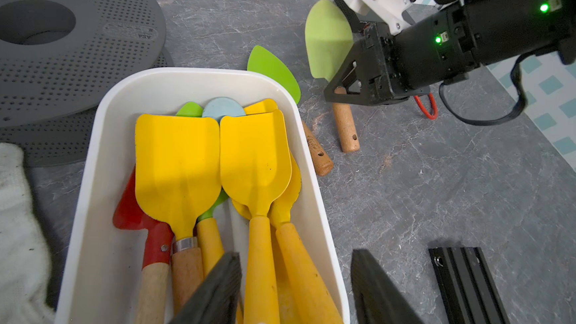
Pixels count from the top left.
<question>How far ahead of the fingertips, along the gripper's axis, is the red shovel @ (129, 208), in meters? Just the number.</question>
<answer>0.068</answer>
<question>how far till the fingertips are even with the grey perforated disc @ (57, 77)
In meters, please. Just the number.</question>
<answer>0.110</answer>
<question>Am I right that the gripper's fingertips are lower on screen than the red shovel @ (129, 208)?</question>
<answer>yes</answer>
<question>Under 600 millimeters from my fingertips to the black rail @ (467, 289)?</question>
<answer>yes</answer>
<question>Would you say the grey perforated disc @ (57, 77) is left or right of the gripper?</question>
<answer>left</answer>
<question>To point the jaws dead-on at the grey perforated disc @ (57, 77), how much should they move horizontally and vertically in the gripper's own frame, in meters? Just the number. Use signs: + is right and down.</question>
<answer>(-0.181, -0.050)</answer>
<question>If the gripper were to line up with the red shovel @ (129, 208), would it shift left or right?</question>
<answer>left</answer>
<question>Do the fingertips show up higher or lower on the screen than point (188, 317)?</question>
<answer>higher</answer>
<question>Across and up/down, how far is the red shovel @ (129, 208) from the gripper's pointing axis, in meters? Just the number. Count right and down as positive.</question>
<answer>(-0.126, 0.035)</answer>
